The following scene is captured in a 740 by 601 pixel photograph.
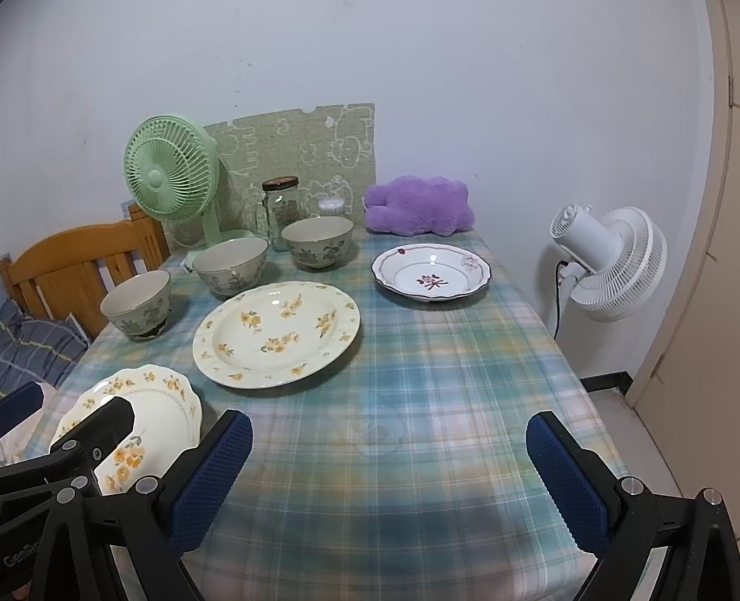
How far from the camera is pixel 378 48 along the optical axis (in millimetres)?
555

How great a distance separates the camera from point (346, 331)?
1.206ft

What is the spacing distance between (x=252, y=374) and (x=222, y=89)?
2.130 ft

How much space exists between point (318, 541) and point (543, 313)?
0.920m

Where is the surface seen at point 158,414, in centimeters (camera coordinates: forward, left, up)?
(29.6, 23.3, -12.0)

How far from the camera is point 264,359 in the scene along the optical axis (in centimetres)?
37.3

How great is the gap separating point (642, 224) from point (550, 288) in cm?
37.0

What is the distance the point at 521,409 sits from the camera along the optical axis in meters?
0.295

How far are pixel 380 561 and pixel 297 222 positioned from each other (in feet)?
1.760

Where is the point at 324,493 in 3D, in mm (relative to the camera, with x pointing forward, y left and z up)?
(238, 39, -156)

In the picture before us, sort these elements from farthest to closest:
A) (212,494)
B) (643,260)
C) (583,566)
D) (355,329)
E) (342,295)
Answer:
1. (643,260)
2. (342,295)
3. (355,329)
4. (583,566)
5. (212,494)

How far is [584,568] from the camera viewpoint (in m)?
0.147

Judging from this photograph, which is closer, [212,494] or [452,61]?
[212,494]

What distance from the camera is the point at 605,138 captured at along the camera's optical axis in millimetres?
625

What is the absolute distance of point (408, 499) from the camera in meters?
0.229

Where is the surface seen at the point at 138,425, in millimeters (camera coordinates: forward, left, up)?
(284, 257, -132)

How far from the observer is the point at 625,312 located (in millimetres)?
547

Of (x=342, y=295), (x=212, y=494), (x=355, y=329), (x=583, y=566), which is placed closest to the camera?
(x=212, y=494)

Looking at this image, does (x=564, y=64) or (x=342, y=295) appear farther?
(x=564, y=64)

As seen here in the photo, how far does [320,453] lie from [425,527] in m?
0.113

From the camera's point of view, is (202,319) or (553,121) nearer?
(202,319)

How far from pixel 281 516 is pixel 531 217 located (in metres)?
0.817

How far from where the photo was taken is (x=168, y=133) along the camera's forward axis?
438mm
